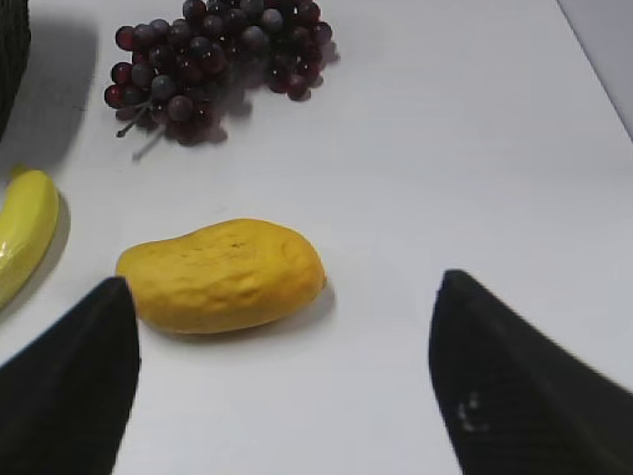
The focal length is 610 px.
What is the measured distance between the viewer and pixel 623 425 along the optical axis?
0.244 ft

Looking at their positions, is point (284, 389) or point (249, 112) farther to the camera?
point (249, 112)

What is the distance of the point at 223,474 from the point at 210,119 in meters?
0.248

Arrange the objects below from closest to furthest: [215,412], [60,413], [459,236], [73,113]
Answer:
[60,413], [215,412], [459,236], [73,113]

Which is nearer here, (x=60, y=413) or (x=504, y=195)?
(x=60, y=413)

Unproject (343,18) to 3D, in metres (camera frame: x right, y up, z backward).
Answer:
(0.024, 0.196, -0.535)

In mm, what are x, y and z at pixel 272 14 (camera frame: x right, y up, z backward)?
(-33, 169, -453)

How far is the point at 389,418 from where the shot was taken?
0.336 m

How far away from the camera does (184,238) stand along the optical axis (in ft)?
1.121

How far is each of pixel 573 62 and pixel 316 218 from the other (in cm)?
26.7

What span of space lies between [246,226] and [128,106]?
165mm

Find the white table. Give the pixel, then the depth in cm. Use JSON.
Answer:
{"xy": [465, 146], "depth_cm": 45.1}

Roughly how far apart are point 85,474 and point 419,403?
0.882 feet

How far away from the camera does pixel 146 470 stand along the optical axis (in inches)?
12.46

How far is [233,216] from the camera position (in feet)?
1.338

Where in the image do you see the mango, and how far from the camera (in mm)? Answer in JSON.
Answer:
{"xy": [223, 276], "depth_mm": 322}

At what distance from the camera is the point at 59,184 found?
41.8 centimetres

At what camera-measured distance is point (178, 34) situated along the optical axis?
42.7 cm

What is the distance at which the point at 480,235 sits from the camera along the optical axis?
40.6cm
